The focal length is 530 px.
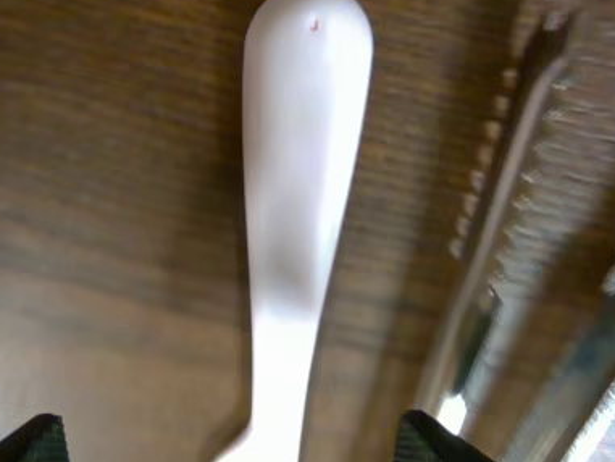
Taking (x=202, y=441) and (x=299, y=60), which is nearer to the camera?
(x=299, y=60)

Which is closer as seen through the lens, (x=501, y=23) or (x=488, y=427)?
(x=501, y=23)

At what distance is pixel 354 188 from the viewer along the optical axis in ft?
0.347

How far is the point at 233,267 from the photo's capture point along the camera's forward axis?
0.109 m

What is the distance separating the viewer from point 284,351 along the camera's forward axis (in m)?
0.114

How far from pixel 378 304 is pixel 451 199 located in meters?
0.026

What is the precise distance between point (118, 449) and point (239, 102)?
3.50 inches

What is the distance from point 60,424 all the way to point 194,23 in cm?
7.5

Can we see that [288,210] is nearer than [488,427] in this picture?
Yes

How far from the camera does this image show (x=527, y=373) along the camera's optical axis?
12.5cm

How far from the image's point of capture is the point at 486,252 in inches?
4.46

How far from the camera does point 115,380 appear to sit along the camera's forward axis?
0.380 ft

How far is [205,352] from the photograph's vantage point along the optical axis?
11.5 cm

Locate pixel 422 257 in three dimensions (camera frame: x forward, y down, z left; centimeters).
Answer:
(11.2, 0.6, -2.3)

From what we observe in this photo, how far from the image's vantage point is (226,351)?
11.6 cm

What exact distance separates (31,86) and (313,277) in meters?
0.066

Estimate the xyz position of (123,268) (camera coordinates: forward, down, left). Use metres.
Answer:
(0.107, 0.008, 0.039)

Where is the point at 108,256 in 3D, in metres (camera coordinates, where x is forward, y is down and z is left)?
(0.105, 0.005, 0.042)

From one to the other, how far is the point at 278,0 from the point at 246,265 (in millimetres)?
50

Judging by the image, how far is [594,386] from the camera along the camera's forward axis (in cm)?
12.8
